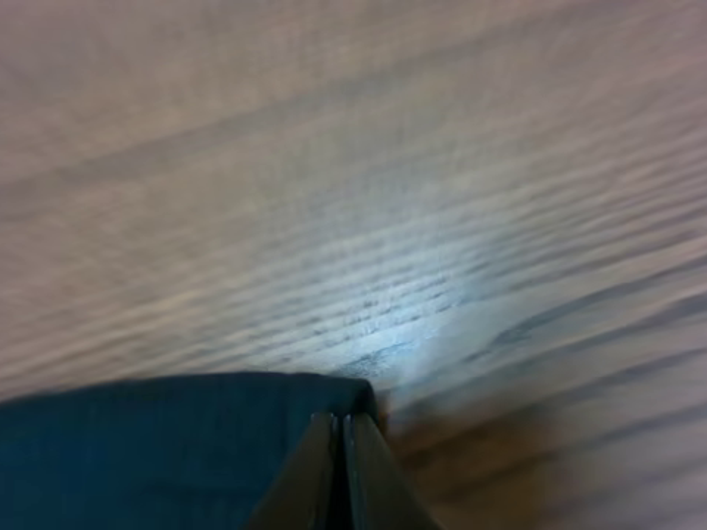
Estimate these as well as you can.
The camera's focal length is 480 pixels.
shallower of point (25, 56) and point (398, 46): Point (398, 46)
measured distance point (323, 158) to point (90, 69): 10 cm
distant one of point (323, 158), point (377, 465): Point (323, 158)
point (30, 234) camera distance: 16 cm
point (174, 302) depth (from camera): 15 cm
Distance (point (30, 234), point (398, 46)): 14 cm
